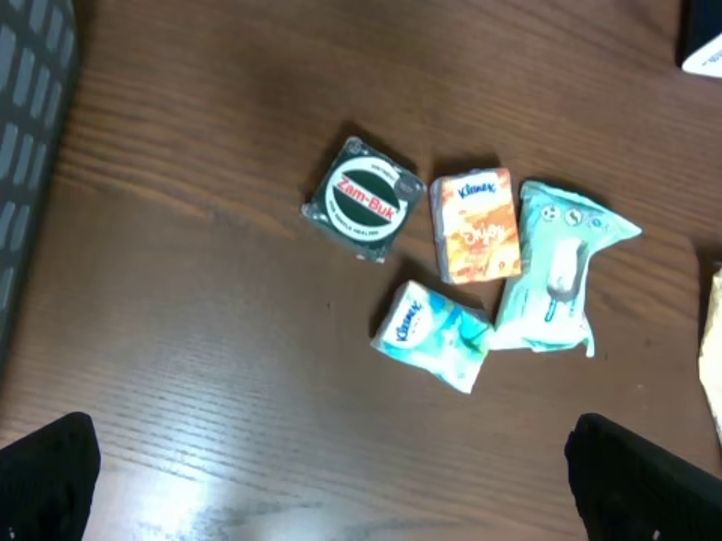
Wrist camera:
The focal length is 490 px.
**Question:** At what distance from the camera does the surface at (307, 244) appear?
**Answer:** ~34.1 centimetres

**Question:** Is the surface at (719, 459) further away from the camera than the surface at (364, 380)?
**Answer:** yes

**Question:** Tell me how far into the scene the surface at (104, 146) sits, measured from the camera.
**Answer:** ~31.3 centimetres

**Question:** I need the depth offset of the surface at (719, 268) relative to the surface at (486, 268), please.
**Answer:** ~5.8 centimetres

